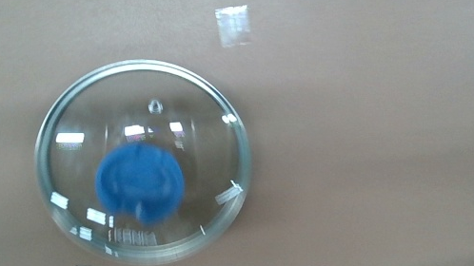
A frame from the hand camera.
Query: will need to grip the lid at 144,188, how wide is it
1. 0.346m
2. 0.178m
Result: 2. 0.178m
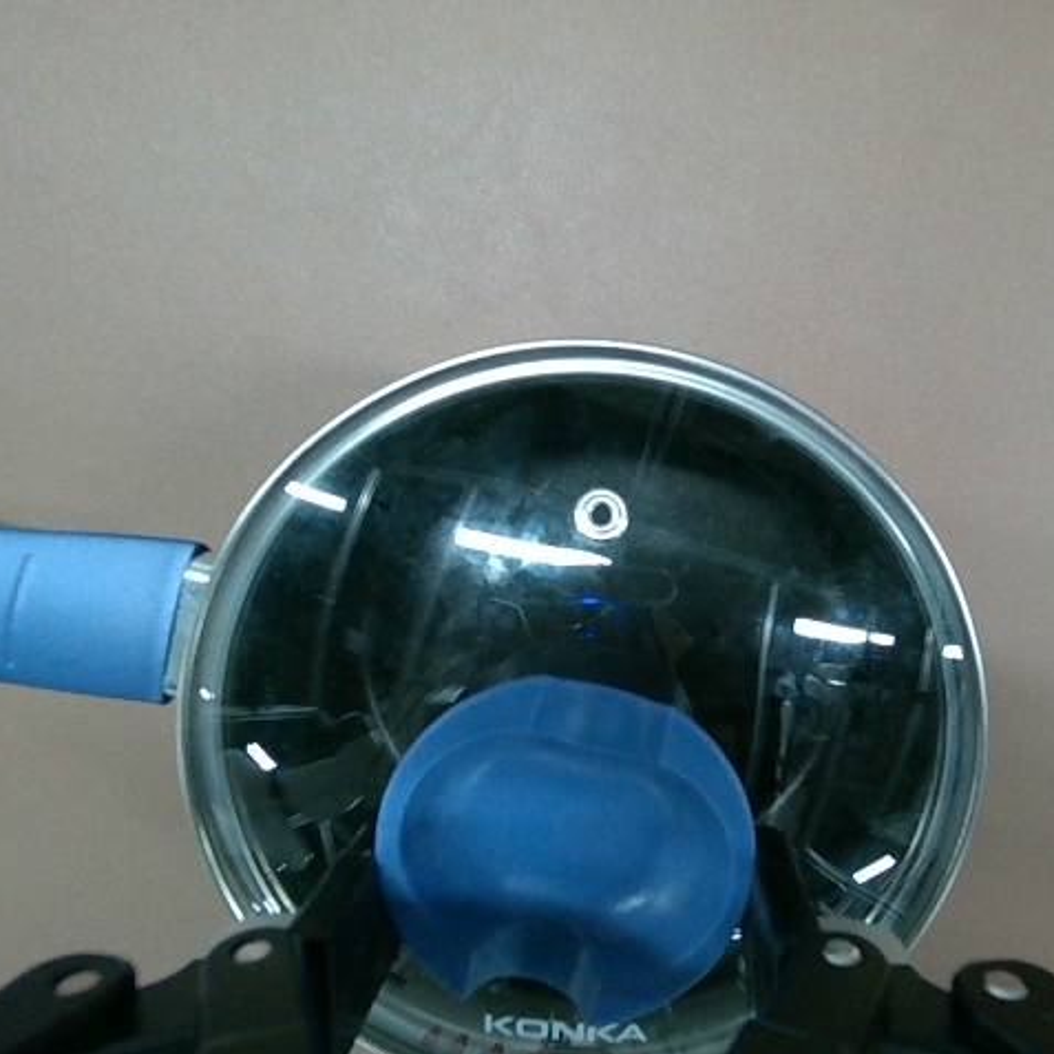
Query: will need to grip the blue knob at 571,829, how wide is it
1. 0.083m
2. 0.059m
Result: 2. 0.059m
